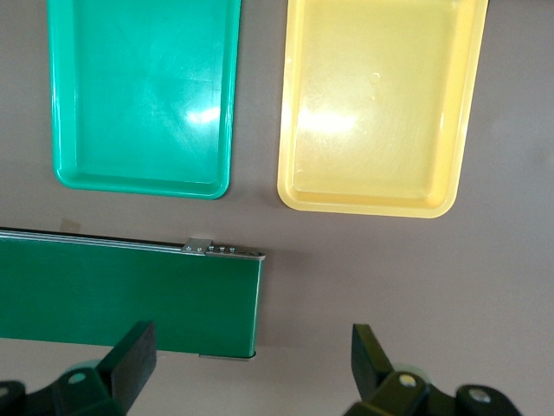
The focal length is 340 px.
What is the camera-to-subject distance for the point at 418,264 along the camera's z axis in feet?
1.769

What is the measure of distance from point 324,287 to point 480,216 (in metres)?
0.272

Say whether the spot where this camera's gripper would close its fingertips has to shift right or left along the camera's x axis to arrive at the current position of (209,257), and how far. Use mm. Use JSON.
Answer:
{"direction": "left", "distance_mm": 84}

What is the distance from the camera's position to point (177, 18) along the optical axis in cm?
46.6

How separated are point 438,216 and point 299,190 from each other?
0.212 m

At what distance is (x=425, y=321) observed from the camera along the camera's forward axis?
21.97 inches

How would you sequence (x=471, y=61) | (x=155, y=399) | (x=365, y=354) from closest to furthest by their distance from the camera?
(x=365, y=354) → (x=471, y=61) → (x=155, y=399)

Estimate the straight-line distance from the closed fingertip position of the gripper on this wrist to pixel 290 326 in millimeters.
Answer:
414

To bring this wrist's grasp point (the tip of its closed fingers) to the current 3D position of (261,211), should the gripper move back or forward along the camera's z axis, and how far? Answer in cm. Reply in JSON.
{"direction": "forward", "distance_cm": 35.5}

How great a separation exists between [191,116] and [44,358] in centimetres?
47.5

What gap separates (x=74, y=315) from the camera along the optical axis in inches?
18.42

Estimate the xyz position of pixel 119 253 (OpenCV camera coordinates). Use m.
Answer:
(-0.217, 0.060, 0.454)

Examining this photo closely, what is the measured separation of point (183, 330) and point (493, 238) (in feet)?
1.645

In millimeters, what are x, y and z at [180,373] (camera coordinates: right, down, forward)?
(-169, 279, 568)

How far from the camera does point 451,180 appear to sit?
0.489 meters

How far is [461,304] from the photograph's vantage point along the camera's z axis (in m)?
0.554

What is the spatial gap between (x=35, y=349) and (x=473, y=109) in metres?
0.798

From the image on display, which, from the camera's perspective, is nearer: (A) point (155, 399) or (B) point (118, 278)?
(B) point (118, 278)

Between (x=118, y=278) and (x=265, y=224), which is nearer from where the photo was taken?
(x=118, y=278)

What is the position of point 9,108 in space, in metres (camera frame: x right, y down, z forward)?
(-0.393, -0.147, 0.484)

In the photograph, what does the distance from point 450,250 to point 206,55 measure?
47.8 centimetres

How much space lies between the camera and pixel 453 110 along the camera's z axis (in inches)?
18.89

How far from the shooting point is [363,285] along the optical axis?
0.544 m

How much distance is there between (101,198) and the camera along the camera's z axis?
511 mm

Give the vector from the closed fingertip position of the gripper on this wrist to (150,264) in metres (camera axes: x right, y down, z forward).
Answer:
(-0.166, 0.016, 0.294)

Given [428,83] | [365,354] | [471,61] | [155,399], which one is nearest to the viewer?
[365,354]

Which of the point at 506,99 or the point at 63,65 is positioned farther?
the point at 506,99
